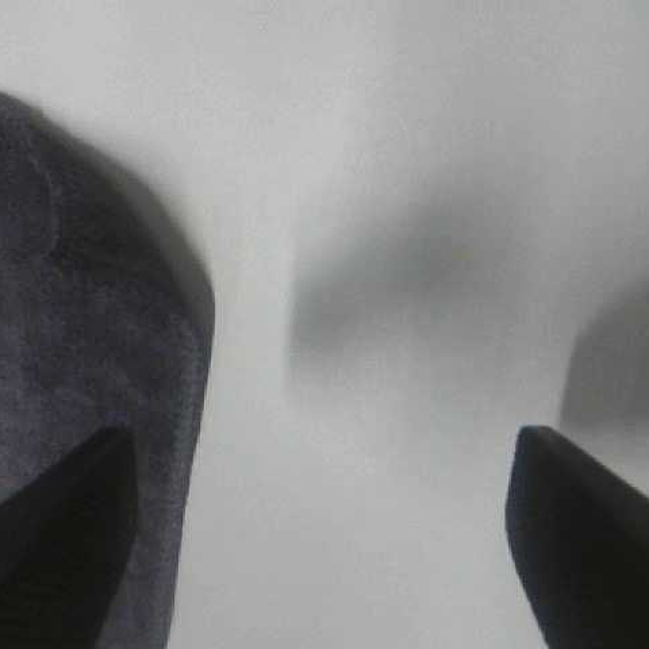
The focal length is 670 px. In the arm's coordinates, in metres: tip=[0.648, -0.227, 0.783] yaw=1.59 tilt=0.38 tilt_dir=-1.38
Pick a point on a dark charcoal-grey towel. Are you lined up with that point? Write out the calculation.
Dark charcoal-grey towel: pixel (43, 331)
Where the gripper would land: (389, 361)
Offset right in the image ≈ -0.097 m
Offset up in the image ≈ -0.009 m, after correcting for the viewing angle (in raw pixels, the point is above the landing spot)
Image right, in the arm's axes = (cos(yaw), sin(yaw)) = (cos(1.59), sin(1.59)) = (-0.019, 1.000)
Image up, in the arm's axes = (-sin(yaw), cos(yaw)) = (-1.000, -0.019)
Move = offset right × image right + offset up × image up = -0.097 × (-0.019, 1.000) + (-0.009) × (-1.000, -0.019) = (0.011, -0.097) m
Target = tip + move = (0.648, -0.227) + (0.011, -0.097) = (0.659, -0.324) m
Distance to move = √(0.011² + (-0.097)²) = 0.098 m
Lined up (within 0.02 m)? 0.098 ≥ 0.02, so no
